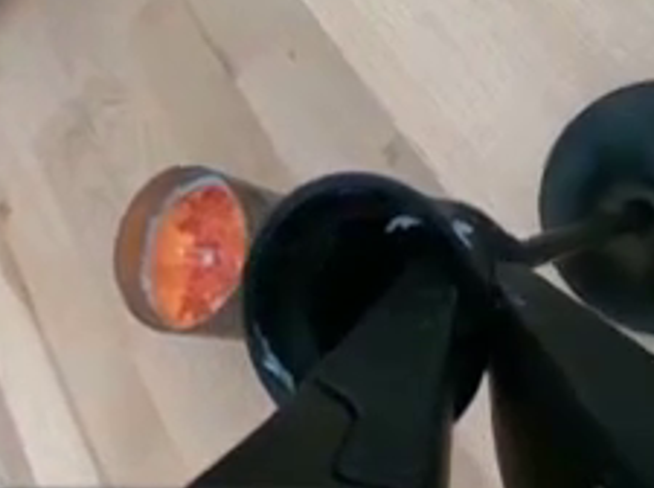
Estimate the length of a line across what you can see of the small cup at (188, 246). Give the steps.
Physical span: about 7.6 cm
Endpoints: (166, 329), (210, 169)
Span in pixels = sqrt((210 - 166)^2 + (329 - 169)^2) = 166 px
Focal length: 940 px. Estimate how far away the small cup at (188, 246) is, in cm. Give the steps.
Depth = focal length * physical span / span in pixels = 940 * 7.6 / 166 = 43.0 cm
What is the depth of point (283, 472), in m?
0.060
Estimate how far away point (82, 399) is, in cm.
54.0
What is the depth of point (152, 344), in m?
0.525
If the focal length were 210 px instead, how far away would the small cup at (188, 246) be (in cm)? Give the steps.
Depth = focal length * physical span / span in pixels = 210 * 7.6 / 166 = 9.6 cm
